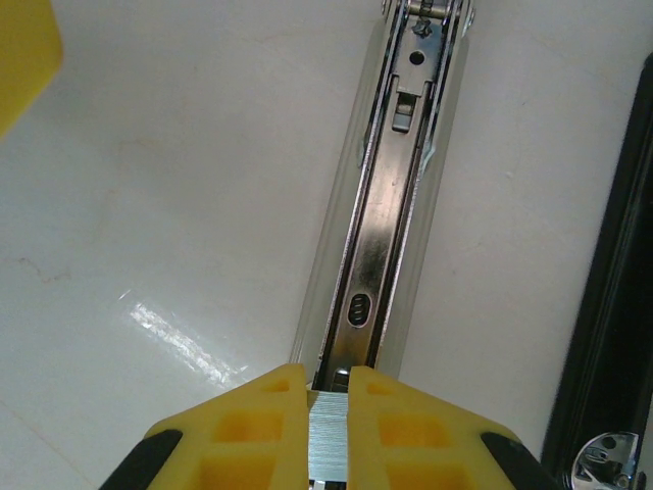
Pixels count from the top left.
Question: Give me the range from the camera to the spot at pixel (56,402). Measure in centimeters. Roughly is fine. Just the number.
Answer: 15

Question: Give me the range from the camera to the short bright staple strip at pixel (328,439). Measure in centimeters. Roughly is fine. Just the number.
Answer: 10

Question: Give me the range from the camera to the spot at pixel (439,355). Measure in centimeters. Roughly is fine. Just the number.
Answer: 13

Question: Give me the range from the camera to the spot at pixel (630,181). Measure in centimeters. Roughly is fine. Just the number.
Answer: 12

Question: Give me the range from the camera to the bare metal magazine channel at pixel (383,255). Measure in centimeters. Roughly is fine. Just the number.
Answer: 11

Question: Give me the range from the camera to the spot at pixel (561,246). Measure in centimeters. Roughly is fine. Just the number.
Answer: 13

